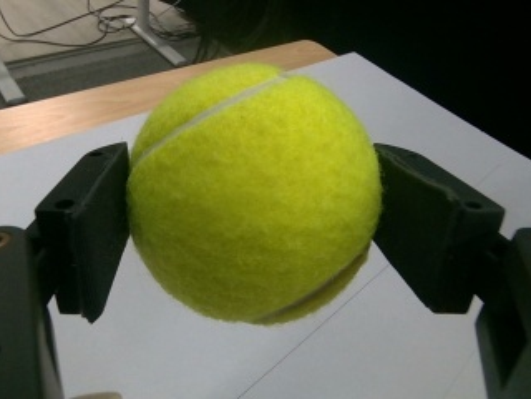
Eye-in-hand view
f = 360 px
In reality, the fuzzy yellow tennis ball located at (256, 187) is 6.6 cm wide.
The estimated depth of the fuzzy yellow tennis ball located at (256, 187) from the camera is 7.8 cm.
